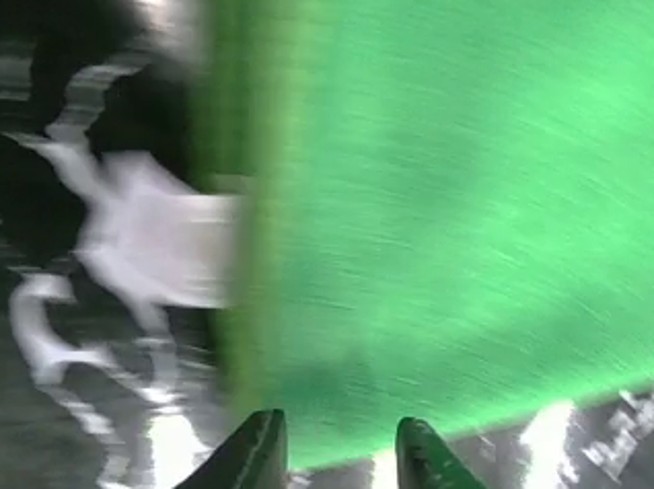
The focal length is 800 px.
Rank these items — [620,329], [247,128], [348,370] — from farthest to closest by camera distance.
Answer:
[620,329] > [348,370] > [247,128]

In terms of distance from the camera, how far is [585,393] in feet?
0.661

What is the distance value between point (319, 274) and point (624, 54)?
0.246ft

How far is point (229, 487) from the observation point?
0.101 m

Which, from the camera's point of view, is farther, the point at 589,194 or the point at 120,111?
the point at 589,194

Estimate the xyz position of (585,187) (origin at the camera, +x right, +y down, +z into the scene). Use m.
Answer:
(0.056, -0.012, 0.174)

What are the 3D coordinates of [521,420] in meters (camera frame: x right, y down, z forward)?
(0.054, 0.049, 0.217)

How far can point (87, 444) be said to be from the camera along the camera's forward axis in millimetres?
163

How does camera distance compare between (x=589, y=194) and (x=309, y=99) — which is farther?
(x=589, y=194)

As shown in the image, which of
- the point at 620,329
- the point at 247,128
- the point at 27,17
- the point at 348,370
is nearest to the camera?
the point at 27,17

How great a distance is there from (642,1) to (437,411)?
9.7cm

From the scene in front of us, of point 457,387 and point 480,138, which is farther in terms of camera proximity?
point 457,387

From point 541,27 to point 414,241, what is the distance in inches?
1.84

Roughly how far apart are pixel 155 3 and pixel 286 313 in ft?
0.206

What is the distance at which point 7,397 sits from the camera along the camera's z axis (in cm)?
15.0

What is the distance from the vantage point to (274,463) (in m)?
0.122

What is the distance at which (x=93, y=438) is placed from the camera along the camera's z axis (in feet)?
0.533

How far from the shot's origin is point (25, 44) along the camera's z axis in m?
0.125

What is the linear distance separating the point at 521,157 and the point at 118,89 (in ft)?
0.261

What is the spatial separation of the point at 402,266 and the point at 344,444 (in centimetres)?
4.6

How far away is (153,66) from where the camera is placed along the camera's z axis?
5.28 inches

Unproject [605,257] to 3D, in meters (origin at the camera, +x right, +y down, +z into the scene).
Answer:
(0.065, 0.003, 0.184)

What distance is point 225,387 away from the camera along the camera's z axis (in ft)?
0.559
